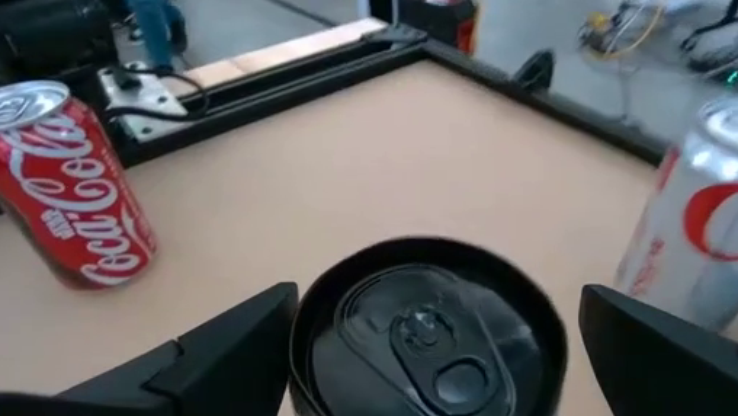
### Is the tool center point of the end effector to the left of the red cola can at pixel (35, 147)? (Y/N)
N

### Moving the red cola can at pixel (35, 147) toward the silver can at pixel (429, 357): up or down, as seen in the picture?
Down

### Going by the photo, to move the red cola can at pixel (35, 147) to where the silver can at pixel (429, 357) is, would you go right or left?
Right

### Does a 2.8 in forward stroke of the gripper carry the fingertips past the red cola can at pixel (35, 147)? (Y/N)
N

